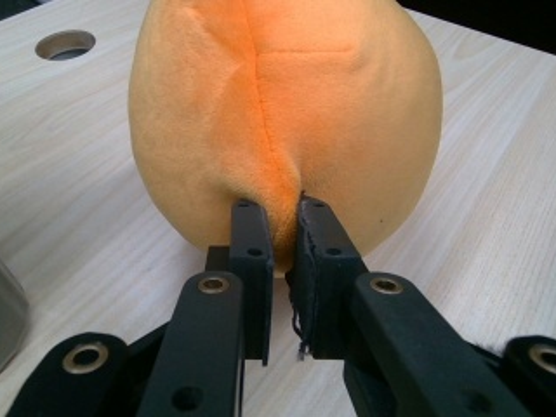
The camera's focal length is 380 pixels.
Operator: Which object lies further away from the lens, pixel (155, 237) or pixel (384, 223)?
Robot: pixel (155, 237)
Operator: how far past pixel (379, 167) is pixel (284, 329), depth-wise
Measure in meters.
Robot: 0.06 metres
Operator: camera to pixel (261, 207) distance pls
Measure in meters.
Robot: 0.10 metres
Operator: Compute the depth of pixel (80, 330) in camera coordinates. Measure in meters.
Robot: 0.16 metres
Operator: Report the point-to-point distance between pixel (80, 330) and pixel (261, 207). Measure in meters.
Robot: 0.12 metres
Operator: At what distance from the camera does pixel (513, 277) appear? Measure in meters.
Robot: 0.20 metres
